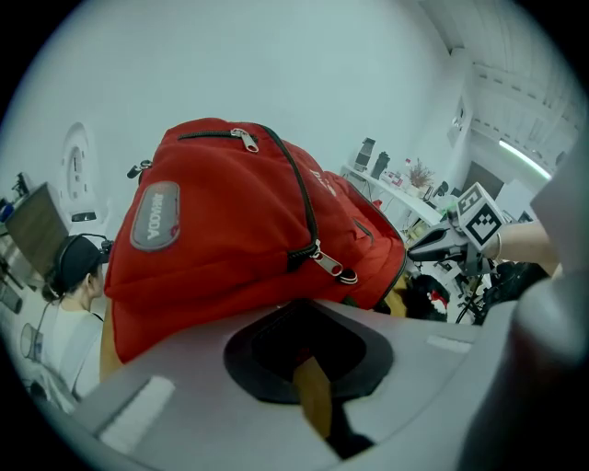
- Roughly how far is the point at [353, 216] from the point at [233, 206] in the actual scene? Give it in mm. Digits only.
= 311
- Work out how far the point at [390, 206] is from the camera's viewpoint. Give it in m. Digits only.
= 1.509
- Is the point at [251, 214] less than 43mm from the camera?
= No
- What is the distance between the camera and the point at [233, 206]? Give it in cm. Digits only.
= 8.2
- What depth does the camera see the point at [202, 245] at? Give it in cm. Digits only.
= 6.3
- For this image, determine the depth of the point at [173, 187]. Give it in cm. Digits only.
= 7.0
